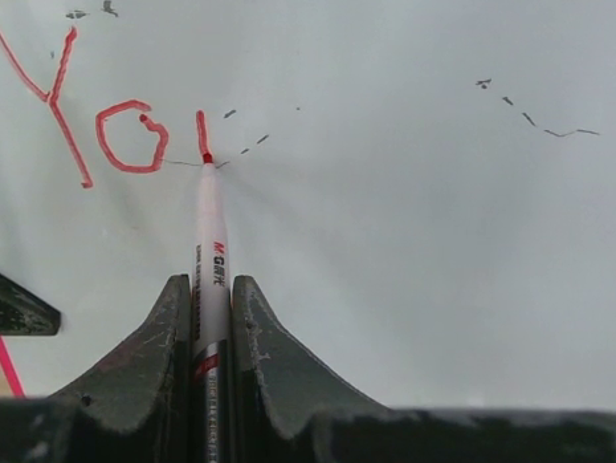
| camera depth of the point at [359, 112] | 17.4 centimetres |
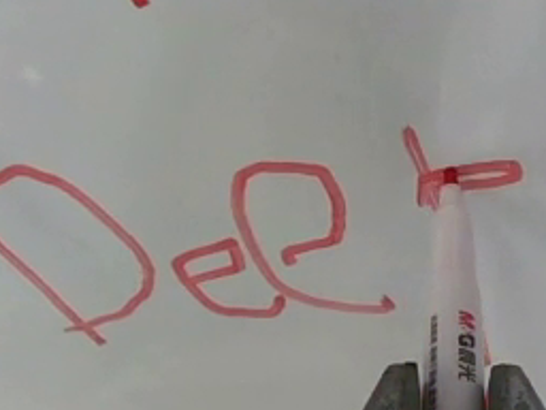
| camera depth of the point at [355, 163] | 19.1 centimetres |
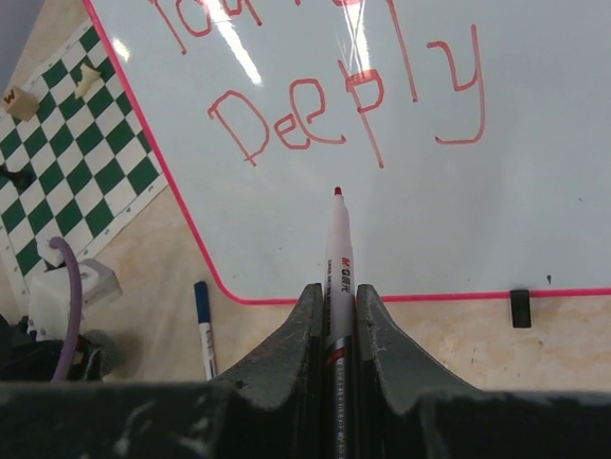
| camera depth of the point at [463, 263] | 32.3 centimetres |
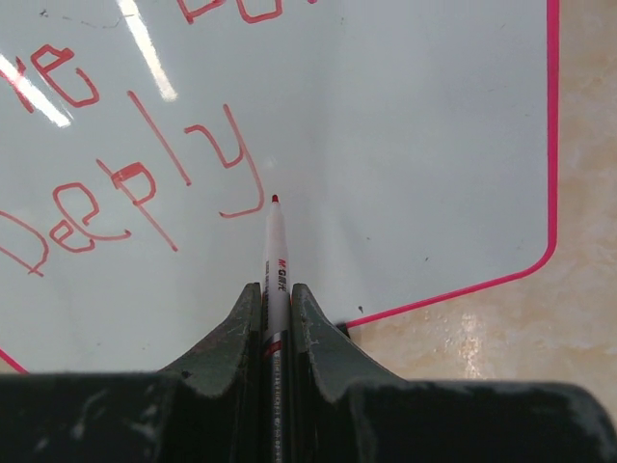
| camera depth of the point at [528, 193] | 27.6 centimetres |
